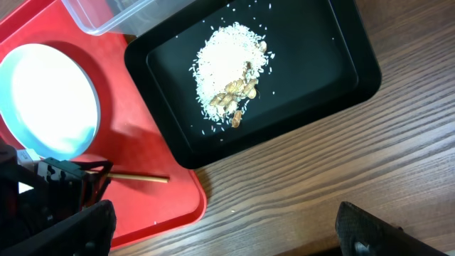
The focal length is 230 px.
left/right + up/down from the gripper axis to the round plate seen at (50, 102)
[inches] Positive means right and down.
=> (-11.4, 1.9)
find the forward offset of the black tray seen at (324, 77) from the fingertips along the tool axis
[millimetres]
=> 220
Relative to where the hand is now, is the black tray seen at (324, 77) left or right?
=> right
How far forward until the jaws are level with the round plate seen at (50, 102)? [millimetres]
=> 284
